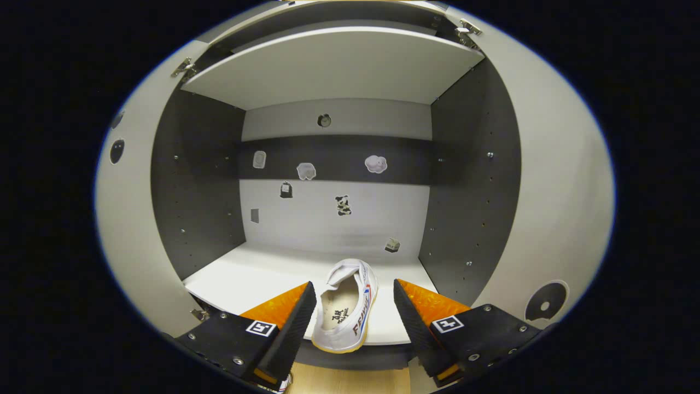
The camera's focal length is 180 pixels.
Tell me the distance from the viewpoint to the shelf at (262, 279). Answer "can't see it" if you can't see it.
30.6cm
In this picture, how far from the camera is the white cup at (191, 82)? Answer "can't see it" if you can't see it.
can't see it
